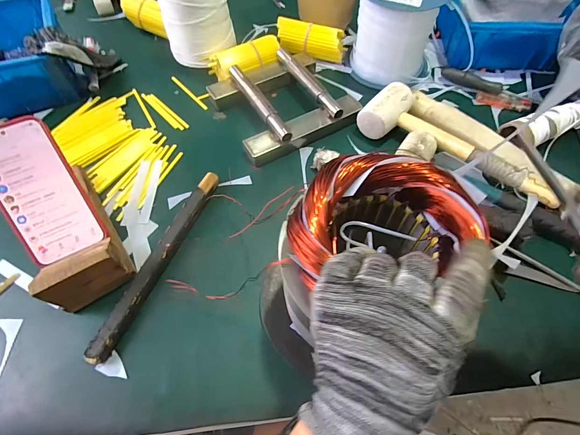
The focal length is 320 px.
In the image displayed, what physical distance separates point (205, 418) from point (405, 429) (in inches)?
9.56

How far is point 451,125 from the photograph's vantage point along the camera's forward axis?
48.7cm

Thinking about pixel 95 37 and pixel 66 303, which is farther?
pixel 95 37

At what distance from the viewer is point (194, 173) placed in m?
0.484

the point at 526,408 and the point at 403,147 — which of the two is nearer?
the point at 403,147

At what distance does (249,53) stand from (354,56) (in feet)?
0.616

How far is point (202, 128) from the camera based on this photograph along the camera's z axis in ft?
1.737

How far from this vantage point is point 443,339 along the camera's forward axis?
15.7cm

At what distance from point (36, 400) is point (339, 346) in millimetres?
352

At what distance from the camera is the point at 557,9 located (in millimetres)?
527

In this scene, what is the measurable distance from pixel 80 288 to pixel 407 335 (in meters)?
0.356

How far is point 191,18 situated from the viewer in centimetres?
52.4

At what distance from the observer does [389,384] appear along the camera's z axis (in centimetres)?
16.1

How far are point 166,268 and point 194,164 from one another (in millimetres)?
173

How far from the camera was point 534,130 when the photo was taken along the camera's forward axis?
1.475 feet

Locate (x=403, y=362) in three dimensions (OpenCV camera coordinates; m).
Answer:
(0.058, 0.074, 0.157)

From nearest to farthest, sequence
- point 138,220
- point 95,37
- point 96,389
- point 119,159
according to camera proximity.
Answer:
point 96,389
point 138,220
point 119,159
point 95,37

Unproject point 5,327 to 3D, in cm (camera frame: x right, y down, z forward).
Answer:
(-32.0, 12.5, 36.8)

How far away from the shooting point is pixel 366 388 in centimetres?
16.6

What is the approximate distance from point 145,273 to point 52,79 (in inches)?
15.16

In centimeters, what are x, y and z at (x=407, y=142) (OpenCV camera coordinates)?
(16.9, -10.7, 45.5)

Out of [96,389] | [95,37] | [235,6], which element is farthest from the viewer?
[235,6]

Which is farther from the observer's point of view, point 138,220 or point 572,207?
point 138,220
